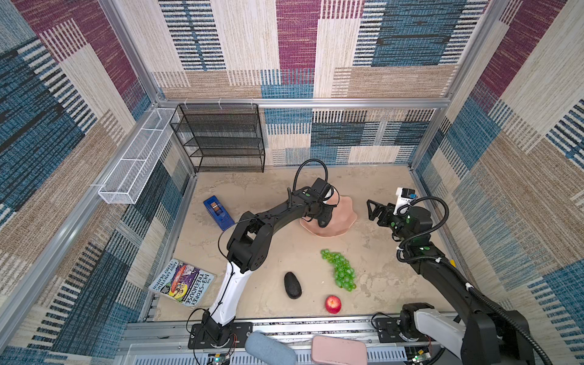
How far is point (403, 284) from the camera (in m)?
0.851
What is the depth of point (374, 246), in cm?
96.4
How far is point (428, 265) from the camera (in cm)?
57.7
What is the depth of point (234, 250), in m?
0.585
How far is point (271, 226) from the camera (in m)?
0.582
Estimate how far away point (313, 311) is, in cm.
80.0
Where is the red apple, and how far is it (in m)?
(333, 303), 0.766 m
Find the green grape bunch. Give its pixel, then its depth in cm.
(345, 276), 83.1 cm
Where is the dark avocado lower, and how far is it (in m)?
(293, 287), 0.797 m
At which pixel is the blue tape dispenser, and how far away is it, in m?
(213, 205), 0.995 m
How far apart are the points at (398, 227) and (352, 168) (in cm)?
56.4
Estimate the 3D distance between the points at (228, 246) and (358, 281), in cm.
52.3
